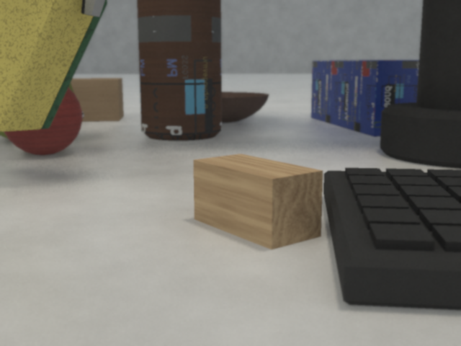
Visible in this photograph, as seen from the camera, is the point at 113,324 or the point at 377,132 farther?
the point at 377,132

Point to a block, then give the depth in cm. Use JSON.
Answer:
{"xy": [99, 98], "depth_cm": 63.6}

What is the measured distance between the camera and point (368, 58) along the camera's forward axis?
127.45 inches

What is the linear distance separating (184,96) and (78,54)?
162 mm

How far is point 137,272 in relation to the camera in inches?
7.07

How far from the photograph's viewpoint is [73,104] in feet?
1.299

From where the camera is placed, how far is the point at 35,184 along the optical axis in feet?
1.016

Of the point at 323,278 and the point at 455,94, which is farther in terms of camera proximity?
the point at 455,94

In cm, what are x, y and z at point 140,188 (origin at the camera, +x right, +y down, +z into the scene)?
(-4.8, 0.8, 30.0)

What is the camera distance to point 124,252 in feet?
0.652

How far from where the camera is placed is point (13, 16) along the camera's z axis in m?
0.286

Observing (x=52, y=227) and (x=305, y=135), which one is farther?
(x=305, y=135)

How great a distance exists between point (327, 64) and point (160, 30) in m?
0.224

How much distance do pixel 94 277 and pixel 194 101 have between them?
0.311 meters

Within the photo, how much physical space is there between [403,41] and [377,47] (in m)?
0.149

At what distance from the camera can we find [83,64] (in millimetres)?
3336

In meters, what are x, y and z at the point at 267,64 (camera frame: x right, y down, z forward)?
(0.218, -0.637, 3.276)

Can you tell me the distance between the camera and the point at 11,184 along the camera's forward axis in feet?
1.023
